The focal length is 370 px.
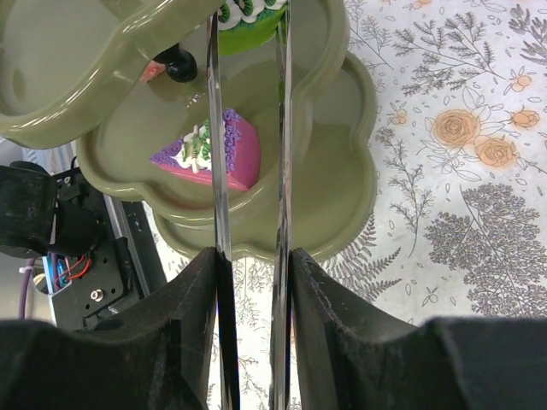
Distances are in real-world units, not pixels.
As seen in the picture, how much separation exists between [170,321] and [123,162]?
0.845ft

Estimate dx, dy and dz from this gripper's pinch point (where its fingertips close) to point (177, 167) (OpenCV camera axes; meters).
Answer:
(-0.056, -0.045, 0.093)

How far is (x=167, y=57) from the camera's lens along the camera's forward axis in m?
0.252

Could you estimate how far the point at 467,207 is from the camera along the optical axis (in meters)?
0.330

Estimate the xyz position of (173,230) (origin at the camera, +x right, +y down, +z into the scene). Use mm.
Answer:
(-112, 28, 410)

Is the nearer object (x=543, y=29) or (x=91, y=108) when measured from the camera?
(x=91, y=108)

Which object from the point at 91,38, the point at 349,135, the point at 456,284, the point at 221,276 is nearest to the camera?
the point at 221,276

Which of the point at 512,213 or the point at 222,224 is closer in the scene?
the point at 222,224

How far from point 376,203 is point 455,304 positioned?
0.110 meters

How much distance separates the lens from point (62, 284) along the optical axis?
1.492ft

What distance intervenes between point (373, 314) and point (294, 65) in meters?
0.218

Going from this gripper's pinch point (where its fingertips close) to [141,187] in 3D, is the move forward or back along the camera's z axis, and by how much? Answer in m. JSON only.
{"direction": "forward", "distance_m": 0.122}

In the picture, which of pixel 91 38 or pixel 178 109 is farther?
pixel 178 109

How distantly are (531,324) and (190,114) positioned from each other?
0.925ft

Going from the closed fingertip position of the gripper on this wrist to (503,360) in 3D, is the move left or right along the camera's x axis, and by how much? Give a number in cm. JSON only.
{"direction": "right", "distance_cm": 2.7}

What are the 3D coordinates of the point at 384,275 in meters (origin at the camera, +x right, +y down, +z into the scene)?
(0.099, 0.063, 0.336)

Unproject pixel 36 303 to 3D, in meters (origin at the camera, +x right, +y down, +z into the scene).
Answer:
(-0.308, 0.128, 0.460)

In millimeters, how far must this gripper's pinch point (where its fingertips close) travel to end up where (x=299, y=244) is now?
216

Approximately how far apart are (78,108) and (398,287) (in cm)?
28.5

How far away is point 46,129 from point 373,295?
0.283 meters

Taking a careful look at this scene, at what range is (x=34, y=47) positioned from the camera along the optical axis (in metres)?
0.203

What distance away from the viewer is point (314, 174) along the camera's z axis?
0.383 meters

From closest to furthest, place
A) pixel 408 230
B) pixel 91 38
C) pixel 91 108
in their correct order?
pixel 91 108 < pixel 91 38 < pixel 408 230

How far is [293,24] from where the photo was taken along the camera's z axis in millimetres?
276

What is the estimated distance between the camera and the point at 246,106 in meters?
0.271

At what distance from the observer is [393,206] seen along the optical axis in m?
0.352

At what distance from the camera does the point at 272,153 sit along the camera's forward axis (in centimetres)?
24.7
